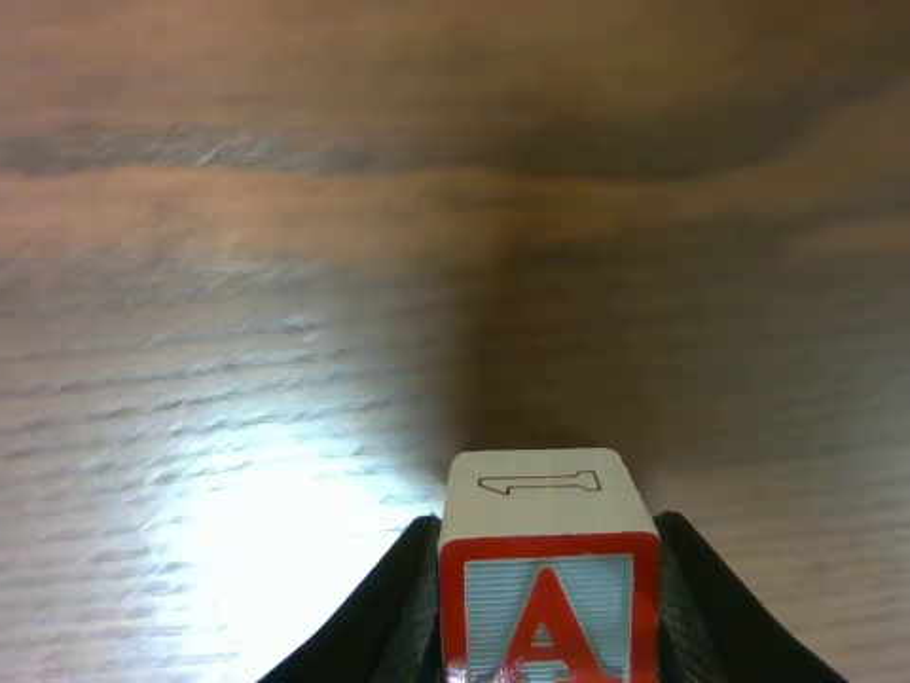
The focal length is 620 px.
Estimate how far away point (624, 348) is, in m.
0.107
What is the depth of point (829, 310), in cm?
10.9
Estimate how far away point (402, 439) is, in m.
0.108
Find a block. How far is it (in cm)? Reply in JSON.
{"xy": [548, 549], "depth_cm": 7.5}
